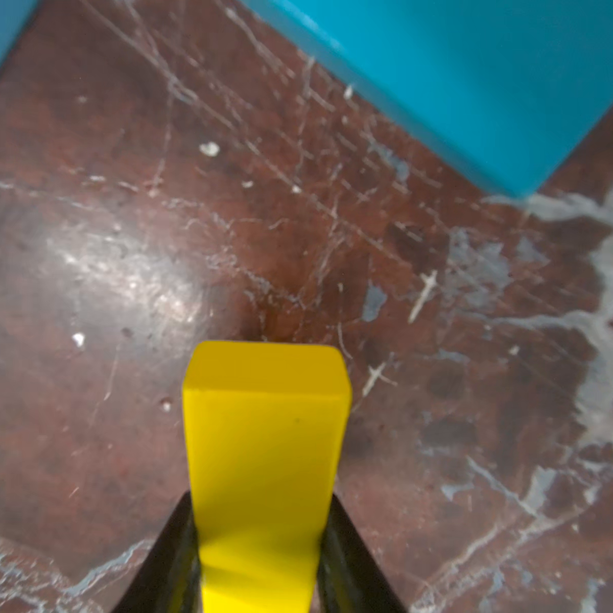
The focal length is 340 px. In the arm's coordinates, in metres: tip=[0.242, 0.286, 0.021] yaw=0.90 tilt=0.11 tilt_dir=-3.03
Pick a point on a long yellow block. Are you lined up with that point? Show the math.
Long yellow block: at (265, 394)
Going straight down, the gripper lands at: (260, 502)
Gap right in the picture ≈ 0.002 m
Gap up in the picture ≈ 0.045 m
Picture right, in the arm's axes = (cos(yaw), sin(yaw)) = (cos(0.90), sin(0.90)) = (0.622, 0.783)
Picture up, in the arm's axes = (-sin(yaw), cos(yaw)) = (-0.783, 0.622)
Move = gap right × picture right + gap up × picture up = 0.002 × (0.622, 0.783) + 0.045 × (-0.783, 0.622) = (-0.034, 0.030) m
Goal = tip + move = (0.242, 0.286) + (-0.034, 0.030) = (0.208, 0.316) m
Length of the move = √((-0.034)² + 0.030²) = 0.045 m
Lined up (within 0.02 m)? 0.045 ≥ 0.02, so no
